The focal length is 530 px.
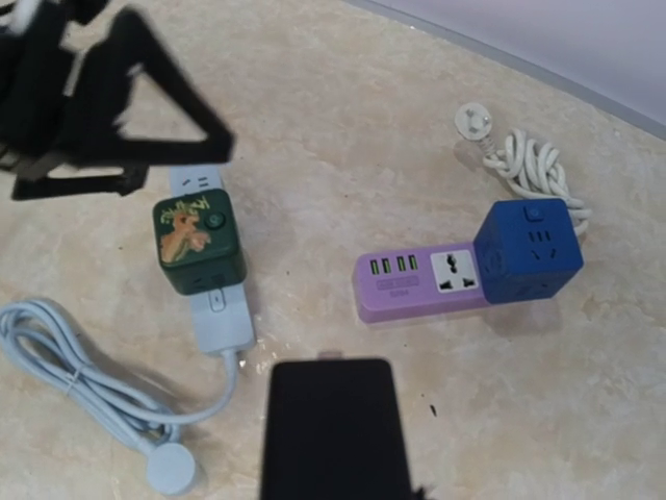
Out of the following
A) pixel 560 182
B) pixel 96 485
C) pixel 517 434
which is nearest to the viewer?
pixel 96 485

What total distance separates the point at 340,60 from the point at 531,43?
22.2 centimetres

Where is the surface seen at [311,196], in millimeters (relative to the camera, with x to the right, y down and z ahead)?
(-15, -48, 476)

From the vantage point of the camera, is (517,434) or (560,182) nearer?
(517,434)

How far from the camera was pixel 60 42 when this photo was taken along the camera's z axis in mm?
184

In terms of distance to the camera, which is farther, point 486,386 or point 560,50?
point 560,50

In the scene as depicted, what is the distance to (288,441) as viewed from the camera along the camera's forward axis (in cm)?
9.2

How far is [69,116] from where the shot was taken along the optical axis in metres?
0.173

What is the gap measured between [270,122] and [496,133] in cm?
22.7

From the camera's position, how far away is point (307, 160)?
492mm

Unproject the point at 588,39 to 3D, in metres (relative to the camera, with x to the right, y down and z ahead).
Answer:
(0.283, -0.229, 0.519)

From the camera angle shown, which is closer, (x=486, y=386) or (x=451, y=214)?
(x=486, y=386)

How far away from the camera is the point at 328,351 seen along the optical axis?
1.365ft

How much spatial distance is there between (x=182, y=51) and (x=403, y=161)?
27.2 centimetres

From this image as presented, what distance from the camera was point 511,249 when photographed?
0.359 m

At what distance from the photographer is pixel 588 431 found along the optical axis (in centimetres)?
39.3

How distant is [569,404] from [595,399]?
0.025 metres

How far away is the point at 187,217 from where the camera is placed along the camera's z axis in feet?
1.200

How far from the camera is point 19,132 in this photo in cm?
17.3

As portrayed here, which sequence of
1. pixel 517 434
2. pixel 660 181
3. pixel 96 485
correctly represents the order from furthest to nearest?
1. pixel 660 181
2. pixel 517 434
3. pixel 96 485

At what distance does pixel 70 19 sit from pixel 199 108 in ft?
0.212

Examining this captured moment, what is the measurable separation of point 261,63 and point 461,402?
39.1 centimetres

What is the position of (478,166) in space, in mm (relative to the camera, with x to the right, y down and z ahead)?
(145, -81, 497)
